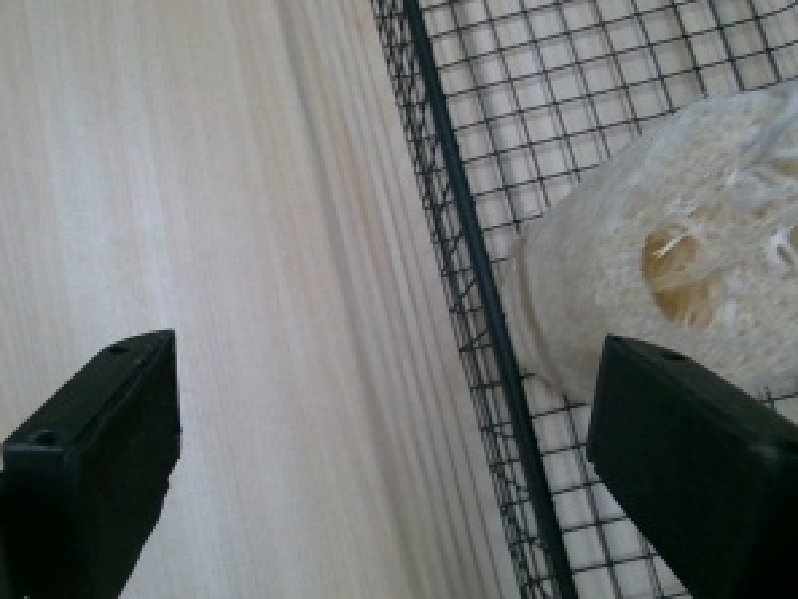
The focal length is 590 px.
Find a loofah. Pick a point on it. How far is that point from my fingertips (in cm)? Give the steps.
Where the fingertips would meet: pixel (373, 356), depth ≈ 11.2 cm
Loofah: pixel (713, 251), depth ≈ 12.2 cm
Ahead = object depth − fingertip depth = 12.2 − 11.2 = 1.0 cm
Right of the fingertips ≈ 7.2 cm
Down from the fingertips ≈ -2.1 cm
Distance = √(ahead² + right² + down²) = √(1.0² + 7.2² + (-2.1)²) = 7.6 cm
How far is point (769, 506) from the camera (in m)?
0.063
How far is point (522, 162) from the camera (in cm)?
21.2
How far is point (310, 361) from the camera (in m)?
0.207
